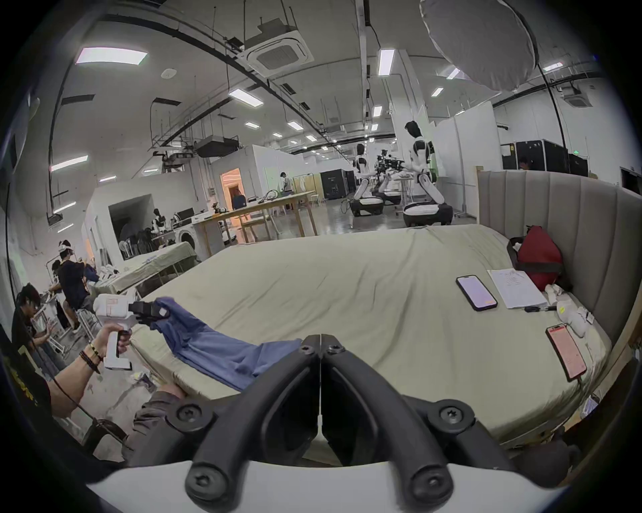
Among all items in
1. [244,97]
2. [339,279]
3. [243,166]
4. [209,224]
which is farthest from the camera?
[243,166]

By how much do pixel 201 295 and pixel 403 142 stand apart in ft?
20.60

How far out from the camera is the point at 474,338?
11.78 inches

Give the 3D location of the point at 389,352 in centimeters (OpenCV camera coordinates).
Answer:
(14.1, 19.8, 34.4)

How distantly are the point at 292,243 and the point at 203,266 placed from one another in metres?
0.68

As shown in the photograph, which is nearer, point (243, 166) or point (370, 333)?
point (370, 333)

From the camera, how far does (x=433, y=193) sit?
7.275ft

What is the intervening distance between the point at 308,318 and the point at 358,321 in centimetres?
13.8

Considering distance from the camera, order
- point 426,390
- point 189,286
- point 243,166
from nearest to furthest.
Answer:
point 426,390 → point 189,286 → point 243,166

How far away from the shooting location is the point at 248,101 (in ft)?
11.16

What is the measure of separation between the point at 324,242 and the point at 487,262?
2.867ft

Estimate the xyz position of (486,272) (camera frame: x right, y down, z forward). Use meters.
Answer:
(0.563, 0.053, 0.485)

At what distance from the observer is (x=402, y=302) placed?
0.48 metres

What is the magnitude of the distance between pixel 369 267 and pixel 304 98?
8.91m

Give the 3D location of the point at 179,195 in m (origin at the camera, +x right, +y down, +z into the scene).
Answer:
(-5.697, -2.477, 5.973)

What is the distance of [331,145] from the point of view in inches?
296.50

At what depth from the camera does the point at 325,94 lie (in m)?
6.09

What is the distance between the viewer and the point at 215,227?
2.84 meters

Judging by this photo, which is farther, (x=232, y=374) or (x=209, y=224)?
(x=209, y=224)

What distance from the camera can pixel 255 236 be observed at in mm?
3889

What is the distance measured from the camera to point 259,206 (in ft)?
6.96

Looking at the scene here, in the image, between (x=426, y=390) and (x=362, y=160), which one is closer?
(x=426, y=390)

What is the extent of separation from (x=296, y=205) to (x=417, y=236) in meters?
1.49
